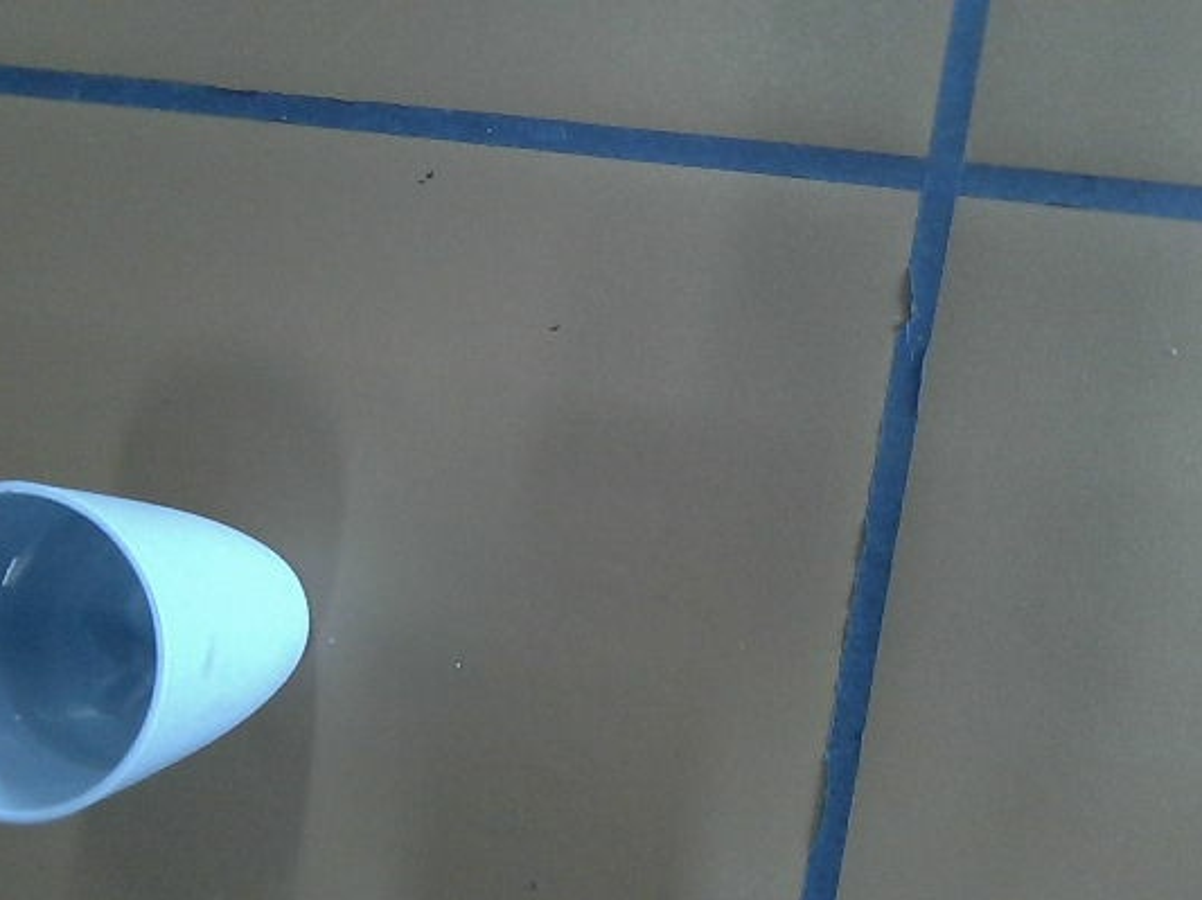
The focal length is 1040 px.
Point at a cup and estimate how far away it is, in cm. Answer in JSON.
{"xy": [68, 637], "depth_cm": 30.9}
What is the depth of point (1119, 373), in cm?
30.2
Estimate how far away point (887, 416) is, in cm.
31.2
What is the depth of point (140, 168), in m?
0.348
